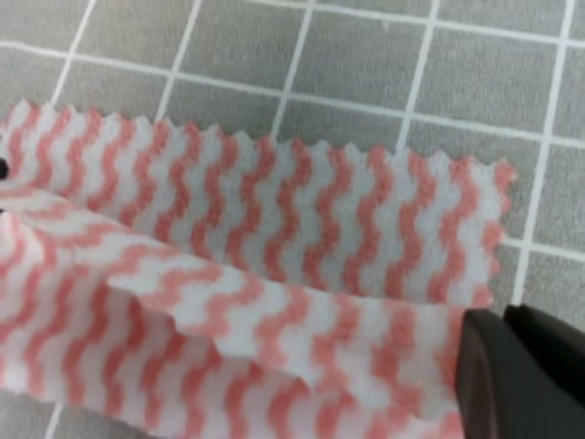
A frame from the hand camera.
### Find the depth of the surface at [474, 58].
About 0.211 m from the camera.

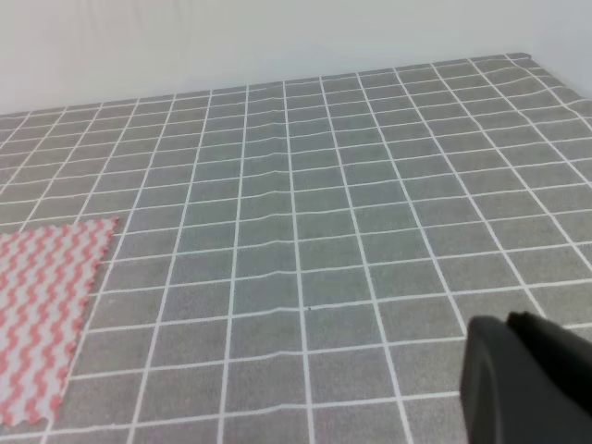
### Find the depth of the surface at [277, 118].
About 0.596 m from the camera.

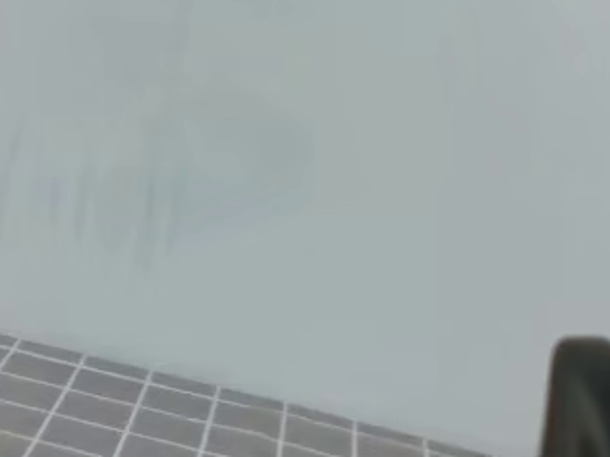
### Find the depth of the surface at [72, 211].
About 0.727 m from the camera.

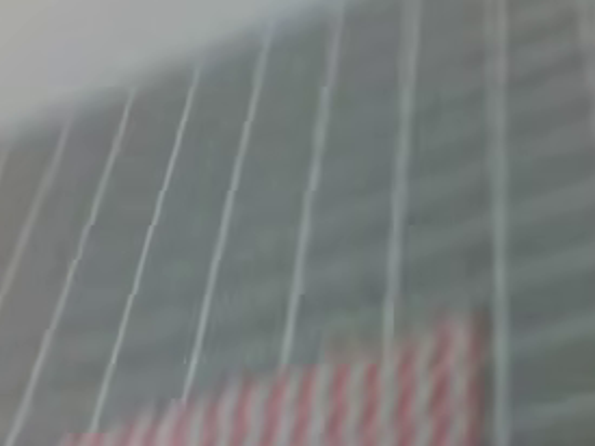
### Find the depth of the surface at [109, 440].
About 0.507 m from the camera.

